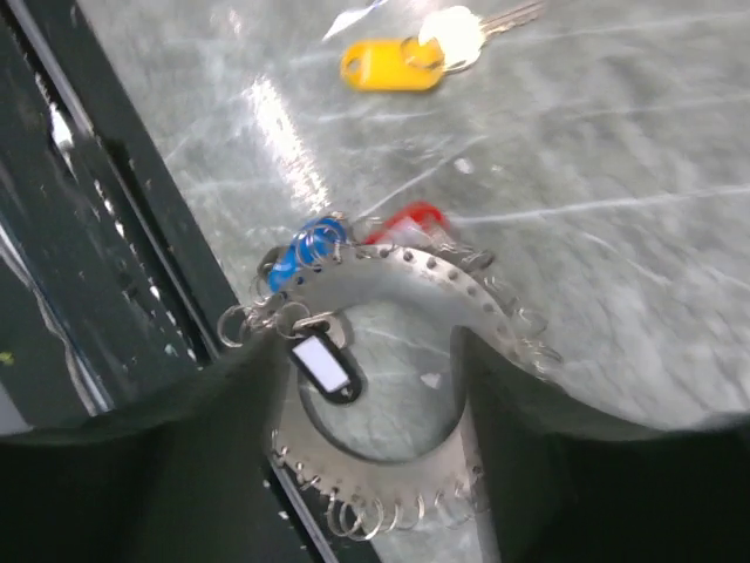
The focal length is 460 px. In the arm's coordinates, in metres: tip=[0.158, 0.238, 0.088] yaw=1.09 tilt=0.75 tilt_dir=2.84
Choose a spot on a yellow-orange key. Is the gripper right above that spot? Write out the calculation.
Yellow-orange key: pixel (396, 65)
Where the gripper would land: (401, 293)
Gap right in the picture ~ -0.002 m
Gap up in the picture ~ 0.106 m
Picture right, in the arm's axes = (cos(yaw), sin(yaw)) = (cos(1.09), sin(1.09)) = (0.462, 0.887)
Picture up, in the arm's axes = (-sin(yaw), cos(yaw)) = (-0.887, 0.462)
Move = gap right * picture right + gap up * picture up = -0.002 * (0.462, 0.887) + 0.106 * (-0.887, 0.462) = (-0.095, 0.047) m
Target = tip + move = (0.158, 0.238) + (-0.095, 0.047) = (0.063, 0.285) m
Length of the move = sqrt((-0.095)**2 + 0.047**2) = 0.106 m
Lined up (within 0.02 m)? 0.106 >= 0.02, so no
